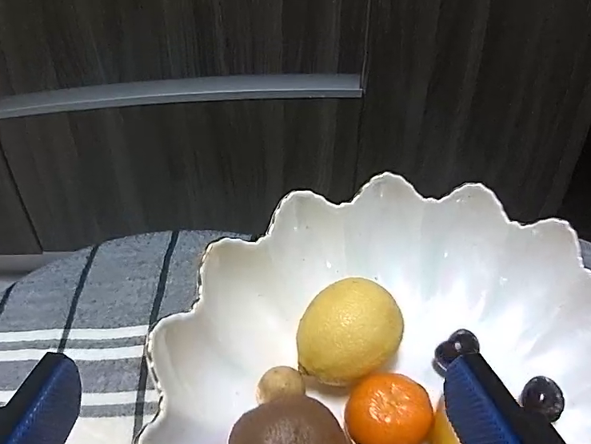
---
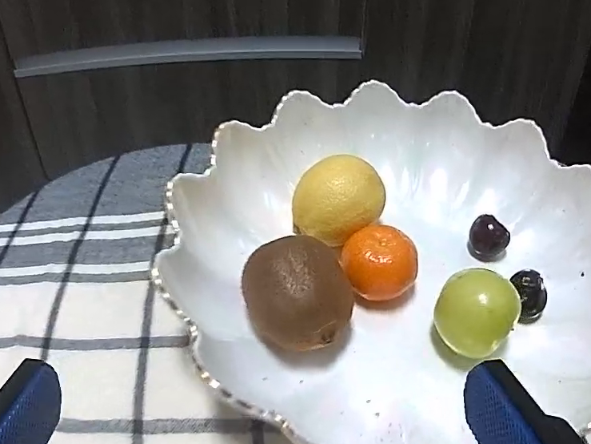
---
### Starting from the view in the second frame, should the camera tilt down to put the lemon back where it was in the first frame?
No.

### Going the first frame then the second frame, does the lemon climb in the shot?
Yes.

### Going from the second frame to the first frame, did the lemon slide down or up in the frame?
Down.

